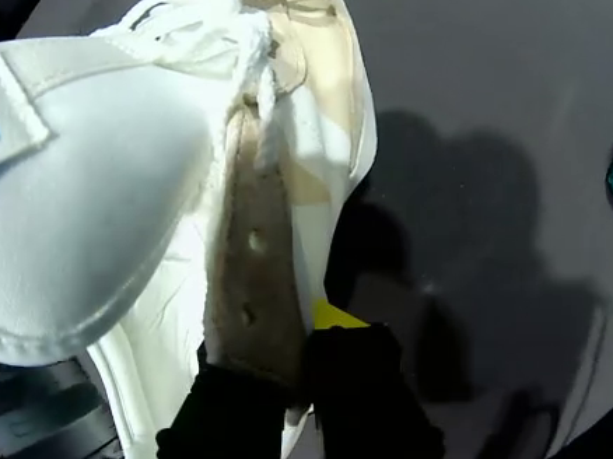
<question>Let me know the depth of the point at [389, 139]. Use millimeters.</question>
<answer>213 millimeters.</answer>
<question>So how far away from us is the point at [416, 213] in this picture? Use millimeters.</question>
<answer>212 millimeters.</answer>
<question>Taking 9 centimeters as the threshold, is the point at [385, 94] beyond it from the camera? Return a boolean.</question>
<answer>True</answer>
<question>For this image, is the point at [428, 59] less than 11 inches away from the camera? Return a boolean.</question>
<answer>True</answer>
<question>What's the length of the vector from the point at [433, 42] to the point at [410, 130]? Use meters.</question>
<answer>0.087 meters.</answer>
